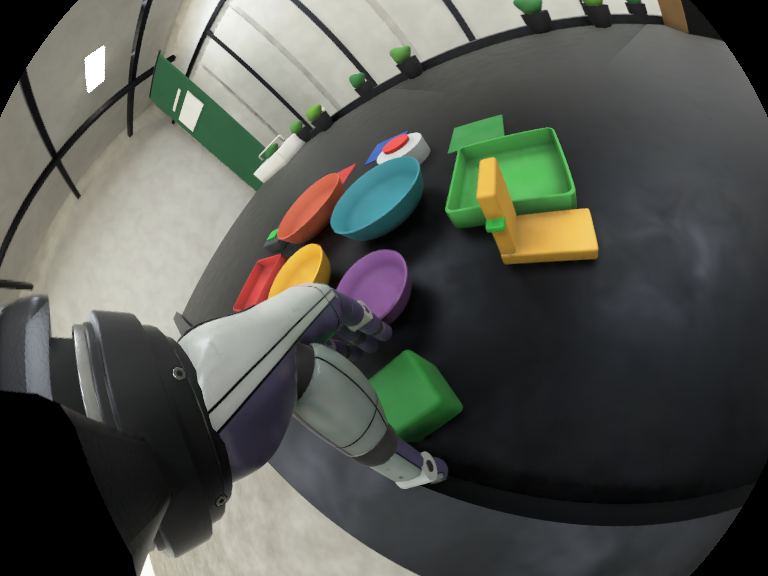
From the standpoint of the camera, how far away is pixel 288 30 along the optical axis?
1.820 m

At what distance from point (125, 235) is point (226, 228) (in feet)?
7.852

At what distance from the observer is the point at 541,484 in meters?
0.108

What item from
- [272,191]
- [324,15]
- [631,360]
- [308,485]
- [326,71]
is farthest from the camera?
[326,71]

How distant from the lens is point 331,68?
233.2cm

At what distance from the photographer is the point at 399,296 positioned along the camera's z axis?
22.6 centimetres

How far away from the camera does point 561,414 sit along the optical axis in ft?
0.417

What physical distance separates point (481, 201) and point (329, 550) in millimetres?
1504

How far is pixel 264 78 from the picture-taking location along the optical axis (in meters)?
2.537

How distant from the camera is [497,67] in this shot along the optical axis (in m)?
0.513

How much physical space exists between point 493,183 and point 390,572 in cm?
131.9

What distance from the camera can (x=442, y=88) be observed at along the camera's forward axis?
62.7cm

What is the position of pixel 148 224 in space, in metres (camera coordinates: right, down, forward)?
(-4.757, -1.283, 3.429)

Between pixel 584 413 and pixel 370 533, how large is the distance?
0.527ft

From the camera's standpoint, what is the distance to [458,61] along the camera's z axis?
31.23 inches

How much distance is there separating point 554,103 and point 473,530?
0.550 m

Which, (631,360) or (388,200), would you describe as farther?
(388,200)

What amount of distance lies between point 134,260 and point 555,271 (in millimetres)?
5917

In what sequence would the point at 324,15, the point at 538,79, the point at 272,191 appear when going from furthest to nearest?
1. the point at 324,15
2. the point at 272,191
3. the point at 538,79

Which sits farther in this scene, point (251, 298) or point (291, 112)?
point (291, 112)

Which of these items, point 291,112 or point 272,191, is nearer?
point 272,191

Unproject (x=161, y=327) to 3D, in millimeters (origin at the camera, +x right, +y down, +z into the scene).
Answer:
(-4478, 795, 3669)

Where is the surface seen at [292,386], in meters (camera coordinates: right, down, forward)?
(-0.027, 0.029, 0.067)
